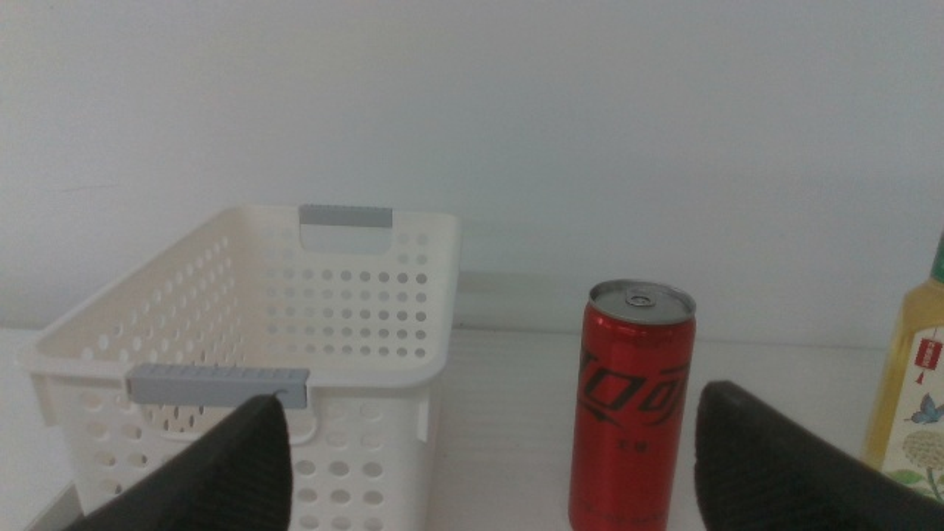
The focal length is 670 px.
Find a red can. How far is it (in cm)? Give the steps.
Location: (640, 311)
Endpoints: (577, 403), (682, 412)
Span in pixels = √((682 − 577)² + (412 − 403)²) = 105 px
Actual span ≈ 5.1 cm
Distance from the camera = focal length × actual span ÷ span in pixels = 670 × 5.1 ÷ 105 = 32.5 cm
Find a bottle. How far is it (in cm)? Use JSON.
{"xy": [906, 427], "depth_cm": 39.0}
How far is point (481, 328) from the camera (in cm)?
65.4
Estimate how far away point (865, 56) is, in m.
0.543
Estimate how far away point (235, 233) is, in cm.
49.4
